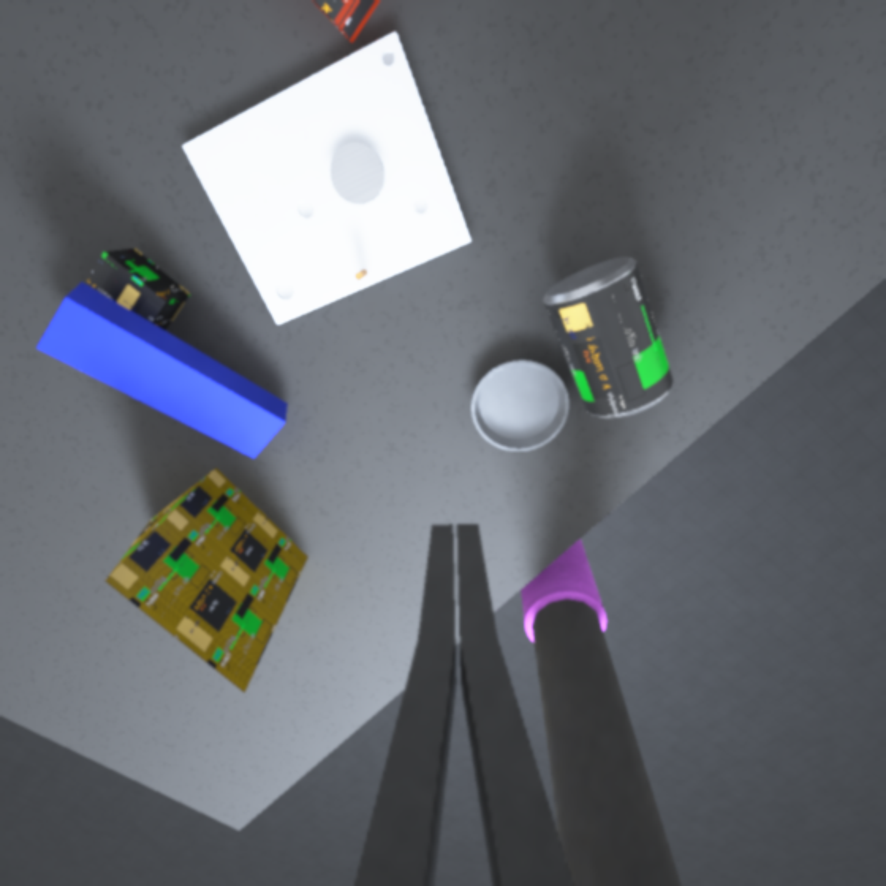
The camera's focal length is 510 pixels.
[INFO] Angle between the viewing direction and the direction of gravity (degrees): 25
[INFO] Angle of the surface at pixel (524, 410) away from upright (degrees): 90
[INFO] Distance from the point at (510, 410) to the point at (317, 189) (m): 0.249
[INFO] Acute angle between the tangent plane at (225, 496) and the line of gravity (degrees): 0
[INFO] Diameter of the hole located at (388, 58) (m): 0.010
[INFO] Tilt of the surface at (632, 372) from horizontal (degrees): 5
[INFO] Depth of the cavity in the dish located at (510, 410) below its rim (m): 0.012
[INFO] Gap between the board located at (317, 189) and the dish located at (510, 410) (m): 0.106
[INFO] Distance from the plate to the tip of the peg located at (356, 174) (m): 0.006
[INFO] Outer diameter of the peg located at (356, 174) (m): 0.043
